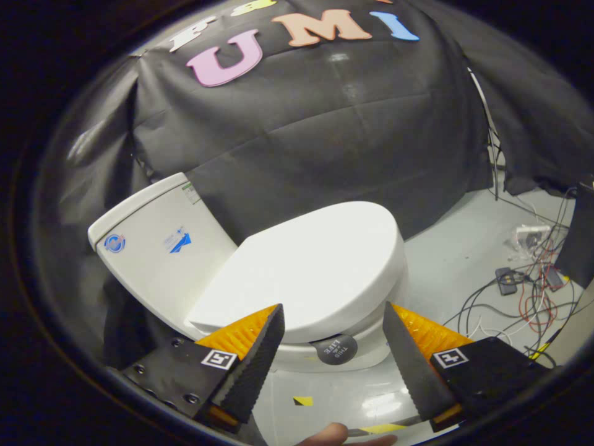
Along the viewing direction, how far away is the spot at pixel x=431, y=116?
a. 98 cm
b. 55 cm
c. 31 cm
b

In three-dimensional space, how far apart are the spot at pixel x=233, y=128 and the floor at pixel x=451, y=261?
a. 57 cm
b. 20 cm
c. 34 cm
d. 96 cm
d

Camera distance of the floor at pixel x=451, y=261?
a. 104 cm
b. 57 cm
b

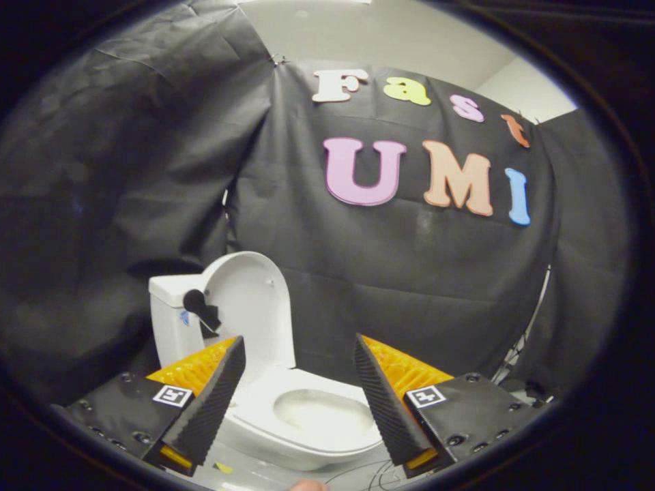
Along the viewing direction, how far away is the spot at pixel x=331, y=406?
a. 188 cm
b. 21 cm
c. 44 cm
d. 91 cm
c

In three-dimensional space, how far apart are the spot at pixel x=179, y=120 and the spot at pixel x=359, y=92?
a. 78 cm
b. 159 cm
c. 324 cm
a

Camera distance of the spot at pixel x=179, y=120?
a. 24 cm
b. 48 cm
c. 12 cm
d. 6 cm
b

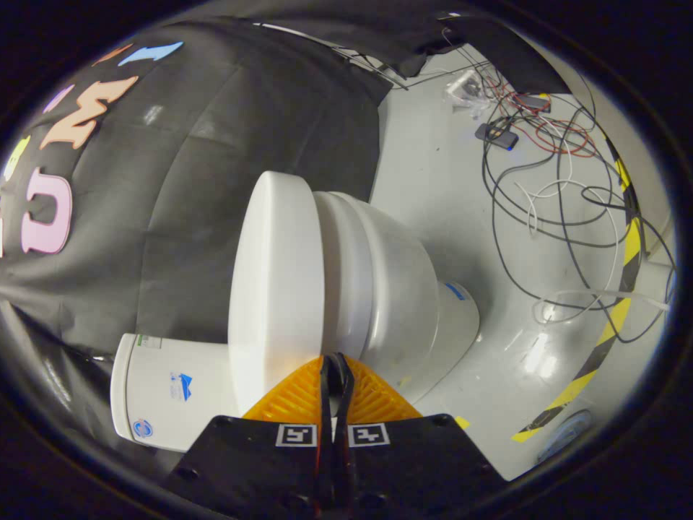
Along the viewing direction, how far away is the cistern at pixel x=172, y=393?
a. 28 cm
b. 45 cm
a

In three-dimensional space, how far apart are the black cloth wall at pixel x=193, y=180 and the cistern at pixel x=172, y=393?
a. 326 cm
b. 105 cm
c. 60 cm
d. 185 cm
c

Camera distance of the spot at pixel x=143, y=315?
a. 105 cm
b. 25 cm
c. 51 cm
c

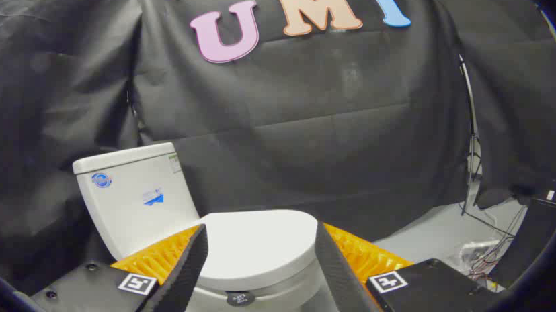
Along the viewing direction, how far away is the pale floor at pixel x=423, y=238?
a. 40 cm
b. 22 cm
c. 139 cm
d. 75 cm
d

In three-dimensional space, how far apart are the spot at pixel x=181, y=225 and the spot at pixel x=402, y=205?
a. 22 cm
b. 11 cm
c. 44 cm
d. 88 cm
d

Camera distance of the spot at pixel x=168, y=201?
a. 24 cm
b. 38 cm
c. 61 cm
c

